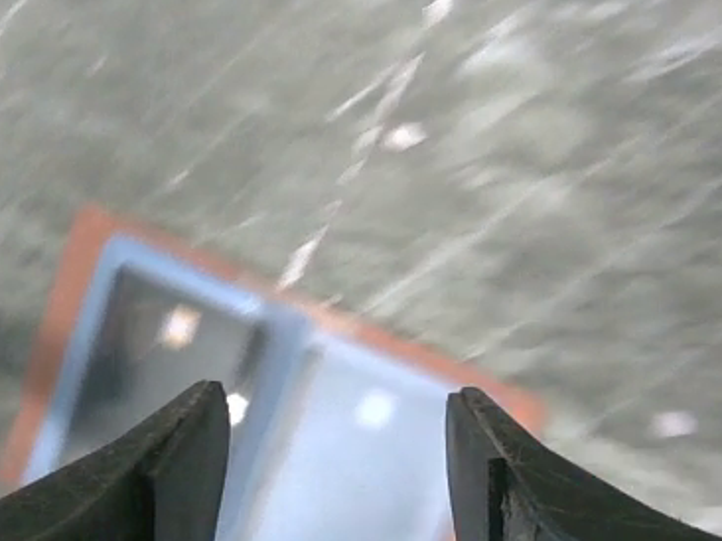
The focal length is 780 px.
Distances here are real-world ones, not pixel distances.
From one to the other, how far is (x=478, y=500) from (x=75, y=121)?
206 mm

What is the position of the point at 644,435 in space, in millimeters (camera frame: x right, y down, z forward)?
(80, 46, 216)

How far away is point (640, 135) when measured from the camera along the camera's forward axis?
21.4cm

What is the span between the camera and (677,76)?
21.1cm

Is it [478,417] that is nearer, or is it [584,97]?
[478,417]

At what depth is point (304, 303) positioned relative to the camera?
23.9 centimetres

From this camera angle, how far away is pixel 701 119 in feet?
0.69

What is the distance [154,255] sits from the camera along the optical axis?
238 millimetres

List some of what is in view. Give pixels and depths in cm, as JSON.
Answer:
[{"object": "holder", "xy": [334, 530], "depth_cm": 22.7}]

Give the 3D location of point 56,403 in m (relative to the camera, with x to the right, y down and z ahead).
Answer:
(-0.100, 0.044, 0.253)

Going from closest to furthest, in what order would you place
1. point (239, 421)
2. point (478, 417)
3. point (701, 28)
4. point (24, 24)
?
point (478, 417) → point (701, 28) → point (239, 421) → point (24, 24)

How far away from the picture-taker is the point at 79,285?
25.1cm

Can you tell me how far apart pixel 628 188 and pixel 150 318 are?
14.5 cm

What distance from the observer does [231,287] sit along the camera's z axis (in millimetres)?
234

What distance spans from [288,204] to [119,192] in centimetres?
5.9

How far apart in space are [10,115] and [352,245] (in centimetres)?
12.7

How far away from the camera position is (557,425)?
22.1 centimetres

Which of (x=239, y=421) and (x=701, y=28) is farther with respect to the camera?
(x=239, y=421)
